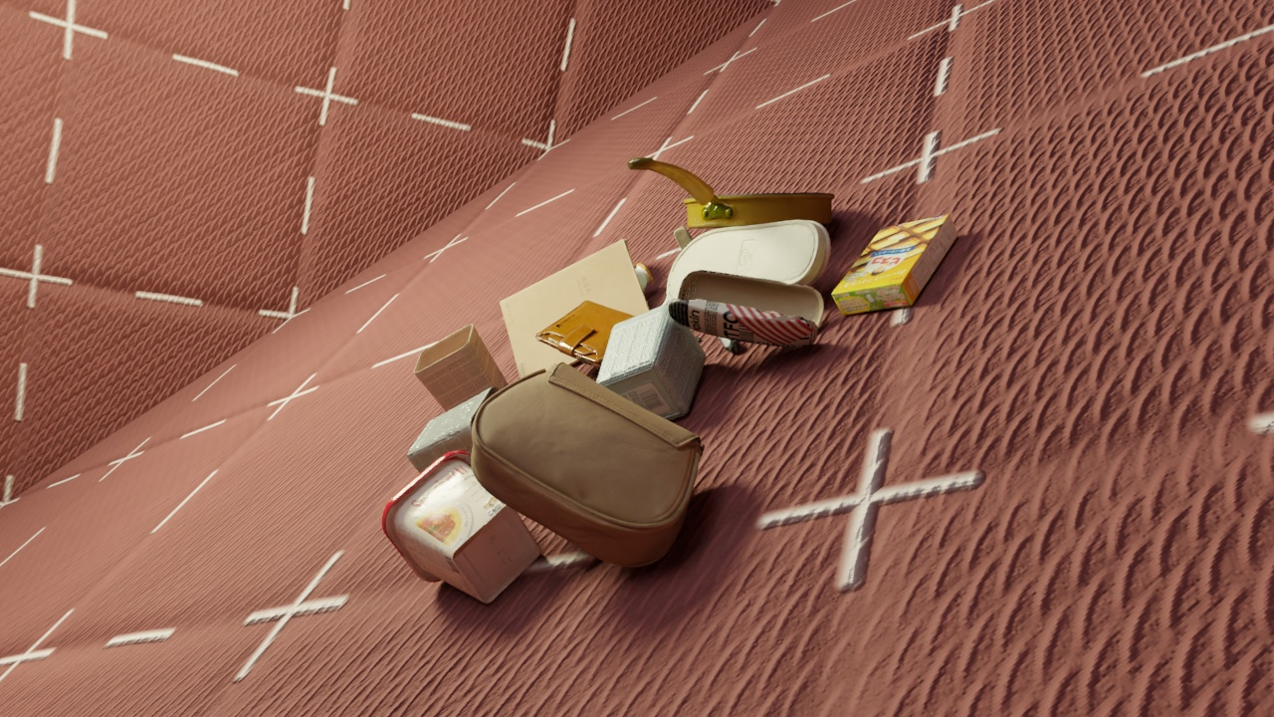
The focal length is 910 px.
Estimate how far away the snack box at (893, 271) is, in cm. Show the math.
Edge pixels: (840, 311), (949, 214)
Real size: about 15.8 cm
Size in pixels = sqrt((949 - 840)^2 + (311 - 214)^2) = 146 px
Distance from the camera = focal length * real size / size in pixels = 910 * 15.8 / 146 = 98.5 cm
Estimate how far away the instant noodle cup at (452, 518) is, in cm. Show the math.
Edge pixels: (412, 480), (505, 590)
Real size: about 14.2 cm
Size in pixels = sqrt((505 - 412)^2 + (590 - 480)^2) = 144 px
Distance from the camera = focal length * real size / size in pixels = 910 * 14.2 / 144 = 89.7 cm
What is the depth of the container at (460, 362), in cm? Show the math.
Edge pixels: (425, 388), (489, 352)
Real size: about 10.4 cm
Size in pixels = sqrt((489 - 425)^2 + (388 - 352)^2) = 73 px
Distance from the camera = focal length * real size / size in pixels = 910 * 10.4 / 73 = 129.6 cm
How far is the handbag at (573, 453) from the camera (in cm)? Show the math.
Edge pixels: (477, 409), (682, 522)
Real size: about 21.0 cm
Size in pixels = sqrt((682 - 477)^2 + (522 - 409)^2) = 234 px
Distance from the camera = focal length * real size / size in pixels = 910 * 21.0 / 234 = 81.7 cm
